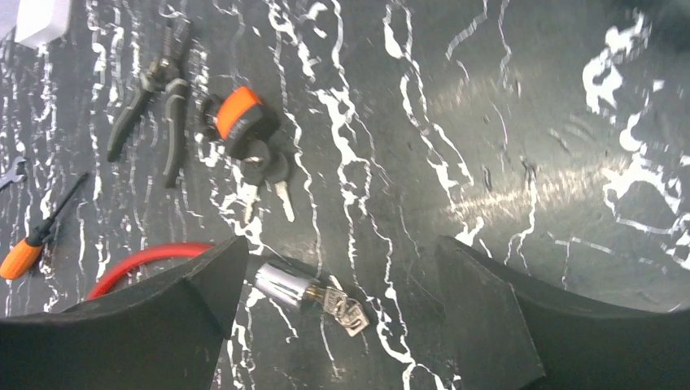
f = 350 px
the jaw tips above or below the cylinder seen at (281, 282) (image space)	above
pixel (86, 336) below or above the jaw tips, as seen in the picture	below
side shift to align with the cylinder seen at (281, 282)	left 3.4 centimetres
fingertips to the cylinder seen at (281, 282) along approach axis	2.5 centimetres
